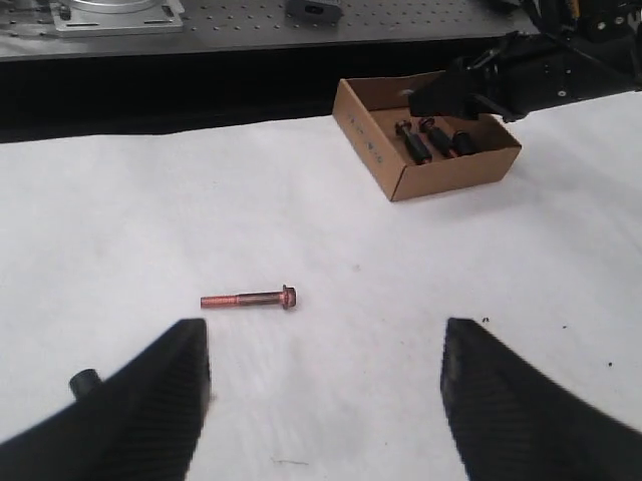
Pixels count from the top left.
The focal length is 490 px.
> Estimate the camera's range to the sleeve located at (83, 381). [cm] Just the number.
31.8
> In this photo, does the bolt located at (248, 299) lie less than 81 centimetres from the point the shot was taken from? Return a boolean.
true
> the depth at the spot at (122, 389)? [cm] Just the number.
8.4
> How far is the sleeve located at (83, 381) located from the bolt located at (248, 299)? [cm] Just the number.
12.4
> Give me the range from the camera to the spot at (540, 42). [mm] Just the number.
404
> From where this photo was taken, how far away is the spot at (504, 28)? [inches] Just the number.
28.2
